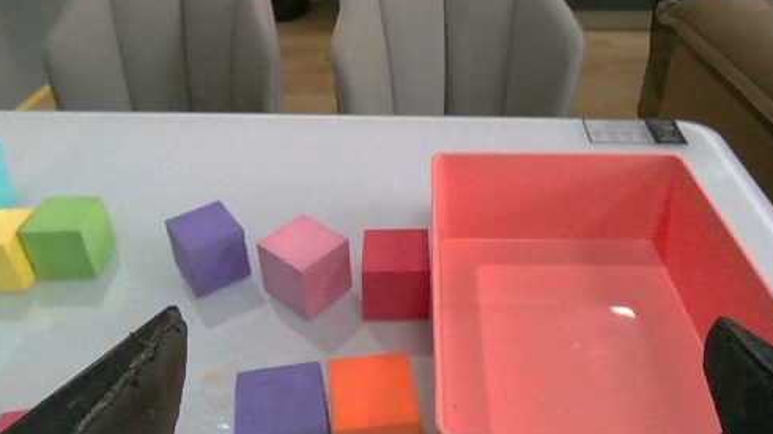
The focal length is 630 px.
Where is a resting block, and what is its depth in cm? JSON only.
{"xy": [207, 235], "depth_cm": 58.9}
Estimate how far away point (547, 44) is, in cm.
111.6
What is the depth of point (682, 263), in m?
0.593
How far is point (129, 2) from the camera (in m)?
1.190
